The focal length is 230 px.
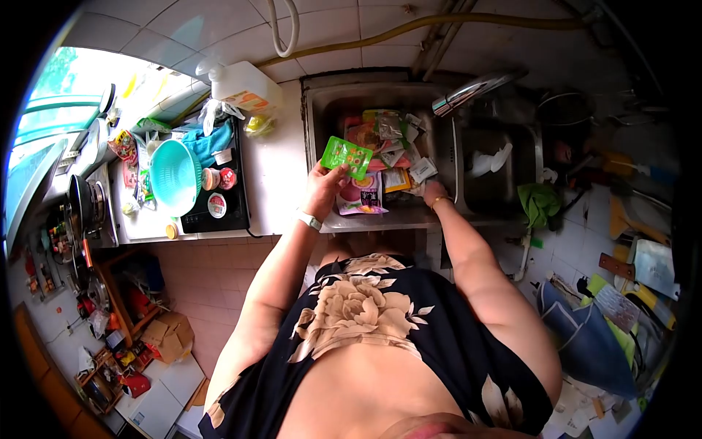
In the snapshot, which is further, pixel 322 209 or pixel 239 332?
pixel 322 209

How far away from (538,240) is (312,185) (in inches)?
37.10

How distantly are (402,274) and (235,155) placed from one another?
51.4 cm

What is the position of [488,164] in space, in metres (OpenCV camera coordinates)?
(0.373, -0.183, 0.495)

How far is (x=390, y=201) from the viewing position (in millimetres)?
742

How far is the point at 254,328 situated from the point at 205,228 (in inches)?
19.32

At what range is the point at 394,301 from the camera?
0.952 feet

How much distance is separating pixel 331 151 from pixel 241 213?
319 mm

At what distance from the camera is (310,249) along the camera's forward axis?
0.445 metres

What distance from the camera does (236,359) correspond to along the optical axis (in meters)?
0.214

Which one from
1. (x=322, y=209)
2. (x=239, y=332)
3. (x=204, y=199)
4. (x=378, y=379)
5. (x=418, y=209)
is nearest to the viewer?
(x=378, y=379)

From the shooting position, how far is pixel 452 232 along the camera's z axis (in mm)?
454

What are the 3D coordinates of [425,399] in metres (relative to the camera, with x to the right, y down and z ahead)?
(0.075, 0.162, 0.163)

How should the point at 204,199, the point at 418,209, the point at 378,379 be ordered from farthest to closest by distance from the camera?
the point at 418,209 > the point at 204,199 > the point at 378,379

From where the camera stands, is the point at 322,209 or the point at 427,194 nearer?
the point at 322,209

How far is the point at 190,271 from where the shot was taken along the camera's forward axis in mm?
1697

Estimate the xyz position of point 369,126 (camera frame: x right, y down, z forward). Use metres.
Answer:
(0.067, -0.339, 0.657)

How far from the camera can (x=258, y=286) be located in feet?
1.222

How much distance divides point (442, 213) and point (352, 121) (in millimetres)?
418

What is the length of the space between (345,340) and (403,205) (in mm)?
579

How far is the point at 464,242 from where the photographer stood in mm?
403

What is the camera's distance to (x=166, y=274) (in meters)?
1.775
